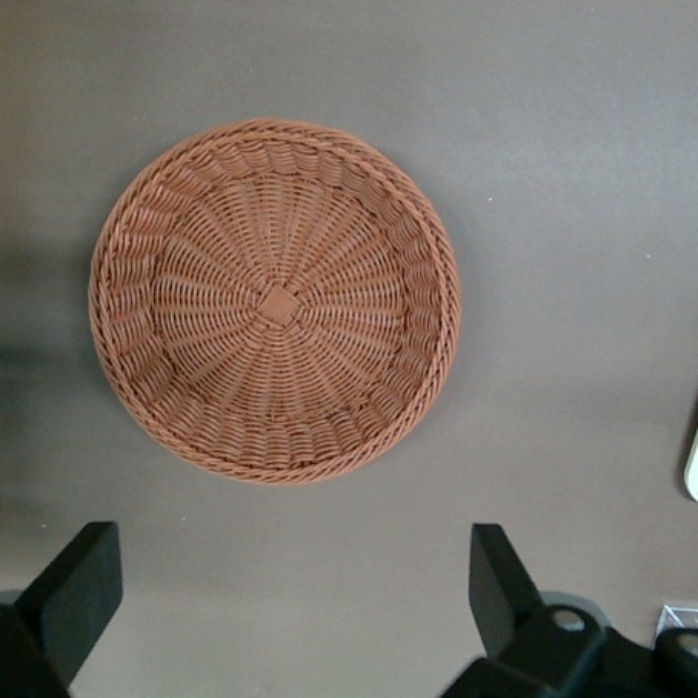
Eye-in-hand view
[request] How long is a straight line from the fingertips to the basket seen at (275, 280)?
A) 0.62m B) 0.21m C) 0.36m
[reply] C)
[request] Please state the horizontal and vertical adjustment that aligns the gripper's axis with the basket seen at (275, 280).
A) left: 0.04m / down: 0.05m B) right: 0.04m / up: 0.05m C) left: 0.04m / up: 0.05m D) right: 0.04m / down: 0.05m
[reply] C)
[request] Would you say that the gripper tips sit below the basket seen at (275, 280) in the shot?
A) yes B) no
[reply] A)
